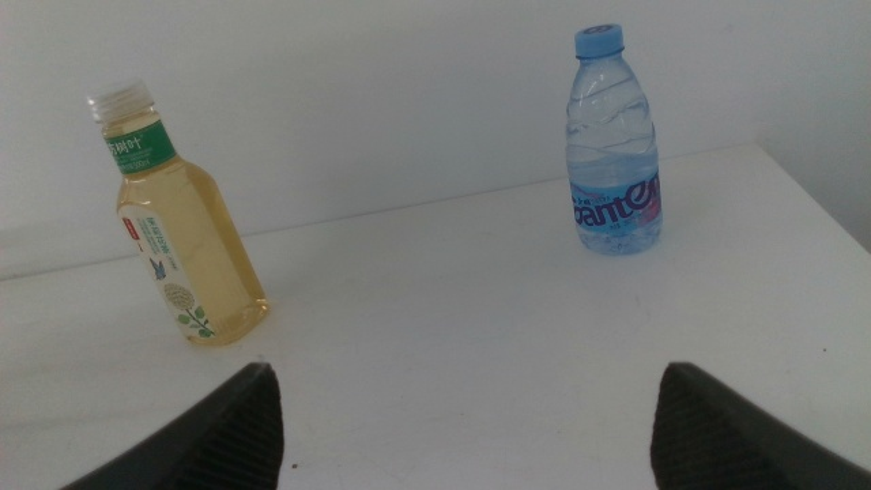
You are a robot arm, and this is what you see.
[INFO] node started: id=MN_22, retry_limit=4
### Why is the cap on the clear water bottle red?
It isn't red; it's blue.

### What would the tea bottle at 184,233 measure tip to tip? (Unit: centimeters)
20.0

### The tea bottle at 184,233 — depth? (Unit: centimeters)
44.5

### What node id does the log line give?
The log line gives the node id as MN_22.

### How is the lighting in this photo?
Rather dim and greyish.

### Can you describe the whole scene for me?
Two plastic drink bottles stand on a white surface in front of a pale wall. The one on the left holds a yellowish drink, and the one on the right is clear with a blue cap. Two dark gripper fingers reach in from the bottom of the view.

